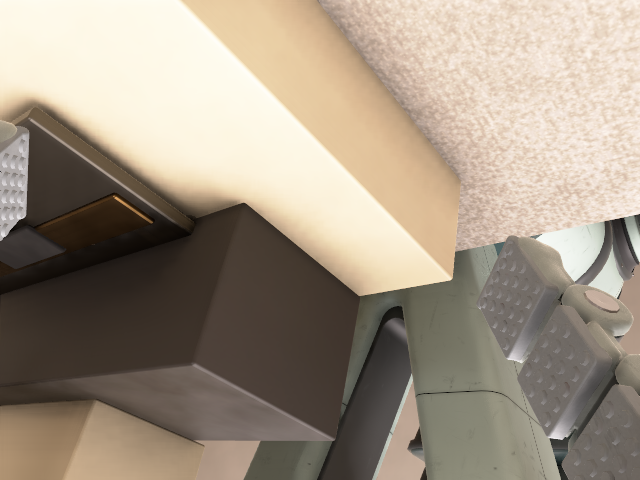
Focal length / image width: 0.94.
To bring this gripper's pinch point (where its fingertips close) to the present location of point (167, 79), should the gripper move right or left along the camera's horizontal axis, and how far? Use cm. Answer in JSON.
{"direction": "left", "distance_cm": 5.8}

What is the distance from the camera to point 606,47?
1.011ft

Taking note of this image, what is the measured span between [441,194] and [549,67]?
10.0cm

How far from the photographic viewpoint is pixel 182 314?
0.32 m

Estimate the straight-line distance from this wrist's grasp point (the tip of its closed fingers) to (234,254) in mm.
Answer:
185

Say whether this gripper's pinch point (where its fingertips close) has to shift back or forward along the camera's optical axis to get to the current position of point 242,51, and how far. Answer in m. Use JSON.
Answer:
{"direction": "forward", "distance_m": 0.111}

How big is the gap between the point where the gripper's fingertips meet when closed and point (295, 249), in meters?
0.22

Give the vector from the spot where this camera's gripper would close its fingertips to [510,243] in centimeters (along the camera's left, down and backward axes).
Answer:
(-5.9, 0.5, -0.3)

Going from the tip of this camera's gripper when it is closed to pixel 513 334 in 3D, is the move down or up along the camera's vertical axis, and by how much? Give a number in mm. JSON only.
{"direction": "down", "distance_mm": 26}

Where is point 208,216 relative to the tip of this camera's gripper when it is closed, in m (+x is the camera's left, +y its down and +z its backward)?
(0.056, -0.010, -0.212)

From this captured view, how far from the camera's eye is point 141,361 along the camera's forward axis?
1.058ft

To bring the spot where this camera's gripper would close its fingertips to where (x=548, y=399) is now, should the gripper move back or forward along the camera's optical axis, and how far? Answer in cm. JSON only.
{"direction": "back", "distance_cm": 2.4}

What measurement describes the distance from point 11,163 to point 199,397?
0.782ft

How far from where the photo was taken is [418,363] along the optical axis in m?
0.49

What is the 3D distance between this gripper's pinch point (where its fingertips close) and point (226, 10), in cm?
14.6

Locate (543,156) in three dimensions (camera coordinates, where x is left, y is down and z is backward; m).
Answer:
(-0.142, -0.053, -0.383)

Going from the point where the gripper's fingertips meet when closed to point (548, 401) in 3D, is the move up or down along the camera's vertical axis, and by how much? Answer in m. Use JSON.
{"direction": "down", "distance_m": 0.038}

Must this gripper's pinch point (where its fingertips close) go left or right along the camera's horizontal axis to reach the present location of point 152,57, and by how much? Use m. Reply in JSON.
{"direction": "left", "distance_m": 0.063}

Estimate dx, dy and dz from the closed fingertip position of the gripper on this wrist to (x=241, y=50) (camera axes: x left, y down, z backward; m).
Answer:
(0.023, -0.078, -0.111)

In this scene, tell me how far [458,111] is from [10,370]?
348 mm
